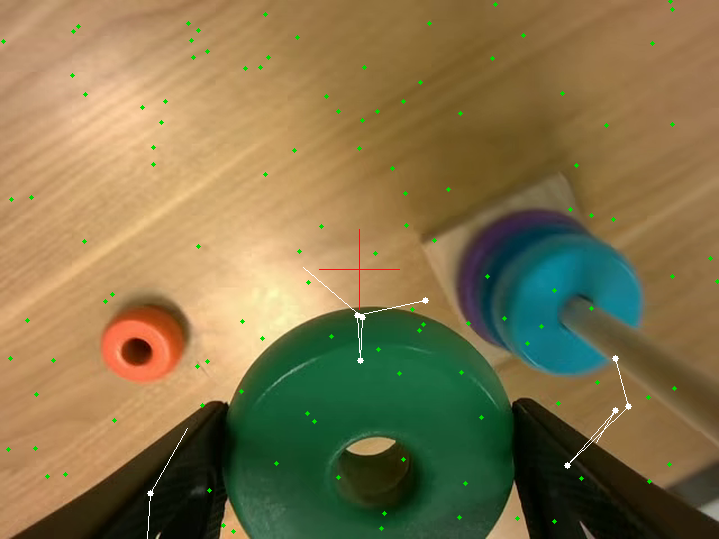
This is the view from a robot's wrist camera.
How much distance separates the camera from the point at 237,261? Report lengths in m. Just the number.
0.252
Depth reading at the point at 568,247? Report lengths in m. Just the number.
0.182
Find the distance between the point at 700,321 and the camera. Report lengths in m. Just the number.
0.280
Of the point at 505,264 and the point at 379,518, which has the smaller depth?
point at 379,518
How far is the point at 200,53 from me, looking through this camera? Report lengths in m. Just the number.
0.222
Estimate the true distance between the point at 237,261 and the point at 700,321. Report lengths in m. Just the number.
0.293
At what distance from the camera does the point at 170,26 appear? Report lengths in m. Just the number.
0.217
